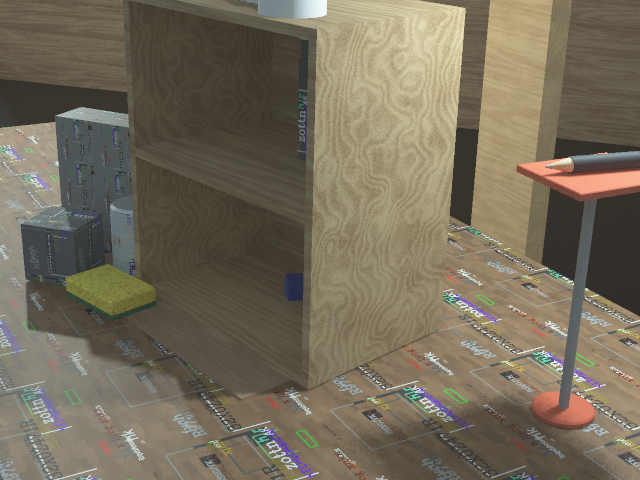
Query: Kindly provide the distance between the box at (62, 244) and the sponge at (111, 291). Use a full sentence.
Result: The straight-line distance between the box at (62, 244) and the sponge at (111, 291) is 0.11 m.
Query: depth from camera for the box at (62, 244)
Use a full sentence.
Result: Along the camera's viewing axis, the box at (62, 244) is 1.37 m out.
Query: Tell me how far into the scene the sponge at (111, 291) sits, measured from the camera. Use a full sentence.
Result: In this image, the depth of the sponge at (111, 291) is roughly 1.32 m.
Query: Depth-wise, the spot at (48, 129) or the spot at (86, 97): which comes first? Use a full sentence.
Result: Of the spot at (48, 129) and the spot at (86, 97), the camera is closer to the spot at (48, 129).
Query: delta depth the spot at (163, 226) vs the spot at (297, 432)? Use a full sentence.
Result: Behind the spot at (297, 432), at a greater camera distance, sits the spot at (163, 226), by 0.29 m.
